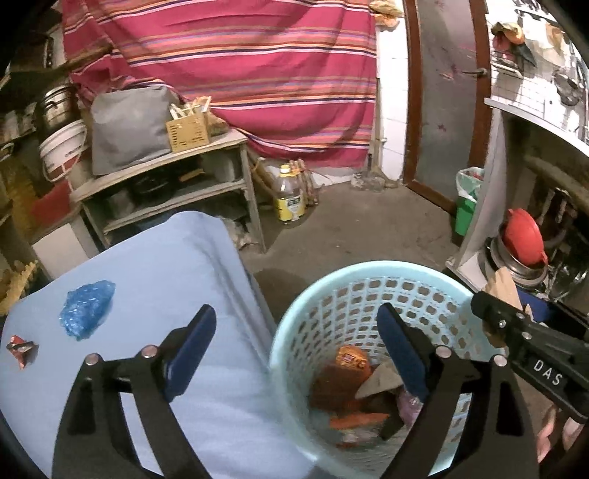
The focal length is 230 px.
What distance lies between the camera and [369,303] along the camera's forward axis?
0.30 meters

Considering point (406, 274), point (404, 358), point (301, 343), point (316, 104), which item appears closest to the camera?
point (404, 358)

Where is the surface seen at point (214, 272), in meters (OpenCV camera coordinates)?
(-0.115, 0.043, 0.306)

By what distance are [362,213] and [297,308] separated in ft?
3.98

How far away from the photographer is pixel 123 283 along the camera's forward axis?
292mm

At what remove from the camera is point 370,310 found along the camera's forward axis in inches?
12.06

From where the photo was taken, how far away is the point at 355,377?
1.060 feet

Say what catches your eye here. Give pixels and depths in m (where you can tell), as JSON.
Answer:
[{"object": "light blue plastic basket", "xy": [291, 324], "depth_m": 0.208}, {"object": "light blue cloth", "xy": [177, 265], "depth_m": 0.319}, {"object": "green bin", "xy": [466, 206], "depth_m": 0.790}, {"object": "small red scrap", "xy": [22, 348]}, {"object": "yellow-labelled bottle", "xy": [289, 195], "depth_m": 1.181}, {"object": "crumpled blue wrapper", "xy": [87, 310]}]

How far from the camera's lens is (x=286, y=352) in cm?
19.0

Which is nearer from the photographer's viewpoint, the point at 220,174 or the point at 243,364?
the point at 243,364

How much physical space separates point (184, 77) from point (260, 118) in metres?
0.49

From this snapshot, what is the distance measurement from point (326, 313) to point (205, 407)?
18.1 cm

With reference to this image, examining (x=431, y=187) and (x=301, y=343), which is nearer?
(x=301, y=343)

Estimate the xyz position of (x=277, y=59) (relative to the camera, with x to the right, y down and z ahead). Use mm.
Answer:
(-95, -988, 928)

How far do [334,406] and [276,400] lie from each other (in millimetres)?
209

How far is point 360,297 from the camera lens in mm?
289

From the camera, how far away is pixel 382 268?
270 mm

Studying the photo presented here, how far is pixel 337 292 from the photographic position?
0.873ft
